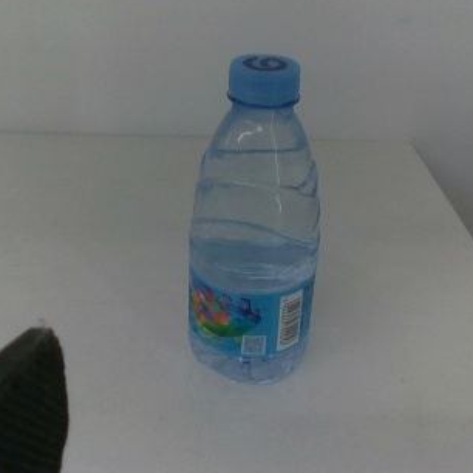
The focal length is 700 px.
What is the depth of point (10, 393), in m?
0.10
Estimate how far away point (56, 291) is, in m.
0.43
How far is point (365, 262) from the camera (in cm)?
47.8
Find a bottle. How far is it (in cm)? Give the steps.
Location: (254, 220)
Edge pixels: (194, 216), (317, 220)
Apparent size = √((317 - 194)² + (220 - 216)²) = 123 px
Physical size ≈ 6.0 cm
Depth = focal length · physical size / apparent size = 700 · 6.0 / 123 = 34.1 cm
